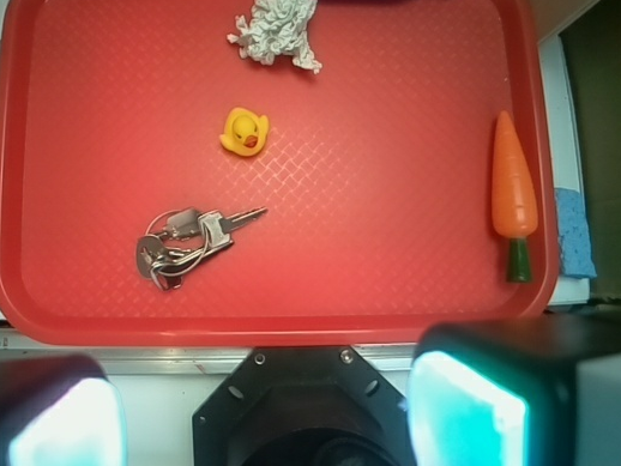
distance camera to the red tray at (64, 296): 26 cm
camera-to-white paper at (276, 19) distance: 26 cm
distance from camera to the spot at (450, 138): 31 cm
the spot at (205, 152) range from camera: 28 cm
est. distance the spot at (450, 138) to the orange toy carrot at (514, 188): 6 cm
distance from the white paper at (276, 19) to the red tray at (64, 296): 24 cm
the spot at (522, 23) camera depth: 31 cm
